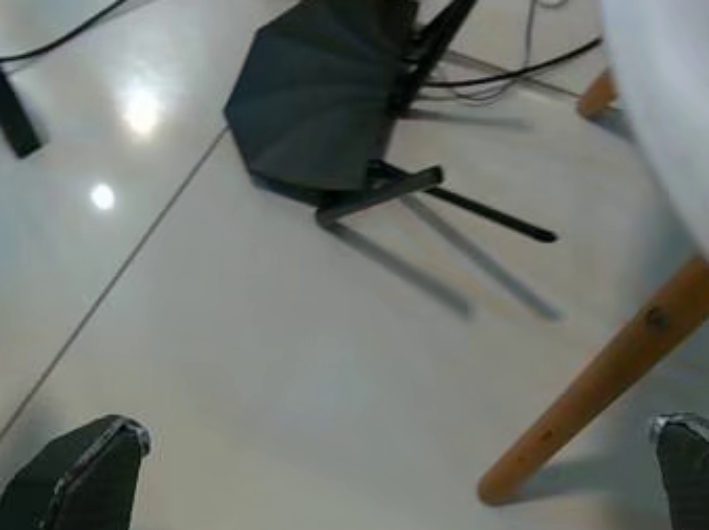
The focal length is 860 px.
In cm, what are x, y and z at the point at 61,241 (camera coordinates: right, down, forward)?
(-27.2, -2.1, 79.7)

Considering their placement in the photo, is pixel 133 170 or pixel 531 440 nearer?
pixel 531 440

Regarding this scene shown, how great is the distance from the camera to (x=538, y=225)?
0.787 meters

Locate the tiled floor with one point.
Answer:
(273, 424)

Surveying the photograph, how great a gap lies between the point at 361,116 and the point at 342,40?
9.7 cm

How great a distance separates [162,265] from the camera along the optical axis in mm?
783

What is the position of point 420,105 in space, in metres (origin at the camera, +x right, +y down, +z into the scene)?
(0.063, -0.155, 0.868)

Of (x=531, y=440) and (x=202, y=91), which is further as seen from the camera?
(x=202, y=91)

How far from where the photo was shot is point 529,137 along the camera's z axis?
33.09 inches

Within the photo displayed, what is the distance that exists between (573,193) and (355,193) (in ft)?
0.656

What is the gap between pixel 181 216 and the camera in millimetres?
810

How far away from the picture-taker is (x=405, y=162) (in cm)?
83.3

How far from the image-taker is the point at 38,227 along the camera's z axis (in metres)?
0.807

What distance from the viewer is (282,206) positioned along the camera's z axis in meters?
0.813

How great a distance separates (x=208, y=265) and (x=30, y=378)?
18.3 cm

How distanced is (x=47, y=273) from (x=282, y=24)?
13.66 inches

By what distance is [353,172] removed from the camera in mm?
801
